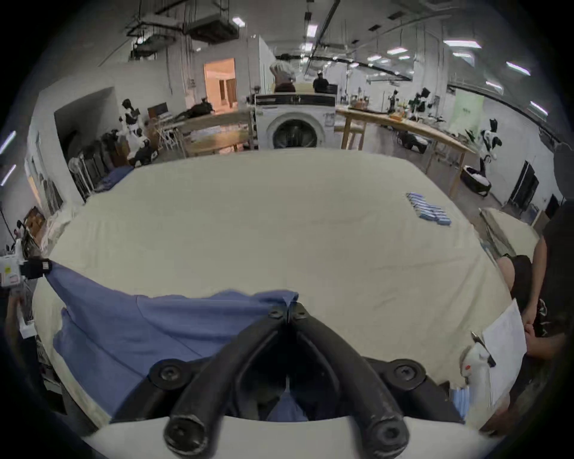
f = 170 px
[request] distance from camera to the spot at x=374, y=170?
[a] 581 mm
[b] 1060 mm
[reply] [a]
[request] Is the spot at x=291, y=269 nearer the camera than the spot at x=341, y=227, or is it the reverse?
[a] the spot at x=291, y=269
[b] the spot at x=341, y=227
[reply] [a]
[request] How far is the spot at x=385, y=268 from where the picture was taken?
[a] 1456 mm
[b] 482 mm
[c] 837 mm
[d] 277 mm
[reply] [d]
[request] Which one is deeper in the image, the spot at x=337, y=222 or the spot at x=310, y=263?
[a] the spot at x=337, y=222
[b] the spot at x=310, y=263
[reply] [a]
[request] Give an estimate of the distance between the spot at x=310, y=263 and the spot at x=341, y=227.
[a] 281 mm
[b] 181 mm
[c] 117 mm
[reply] [c]
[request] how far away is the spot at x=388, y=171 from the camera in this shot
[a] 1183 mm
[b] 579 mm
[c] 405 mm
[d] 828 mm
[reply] [b]
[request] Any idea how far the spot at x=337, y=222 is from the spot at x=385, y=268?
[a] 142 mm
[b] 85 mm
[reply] [a]
